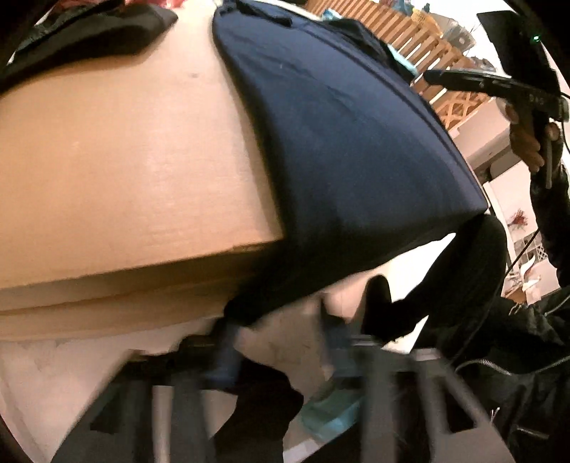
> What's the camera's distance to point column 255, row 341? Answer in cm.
Estimated at 49.1cm.
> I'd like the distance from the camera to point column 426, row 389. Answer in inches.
I'd estimate 2.0in.
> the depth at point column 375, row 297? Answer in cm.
Looks like 61.2cm.
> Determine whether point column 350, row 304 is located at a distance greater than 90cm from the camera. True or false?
false
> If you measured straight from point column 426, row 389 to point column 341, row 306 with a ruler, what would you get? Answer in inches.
Looks like 23.2in.
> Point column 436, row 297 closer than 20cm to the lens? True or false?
false
